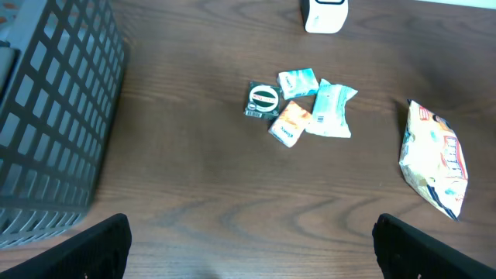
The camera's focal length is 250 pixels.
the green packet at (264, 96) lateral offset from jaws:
3 centimetres to the right
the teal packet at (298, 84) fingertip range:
44 centimetres
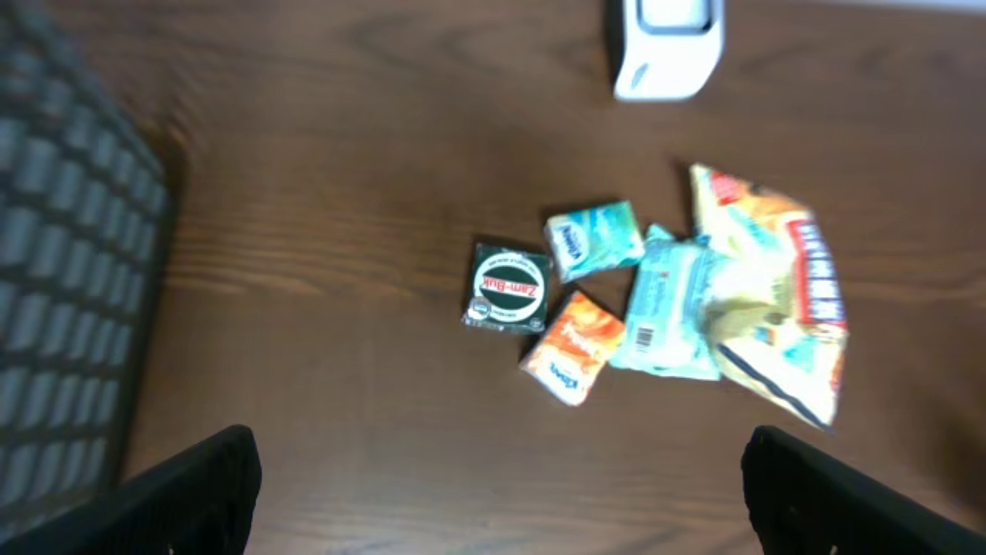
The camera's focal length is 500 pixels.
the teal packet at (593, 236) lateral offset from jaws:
8 centimetres to the right
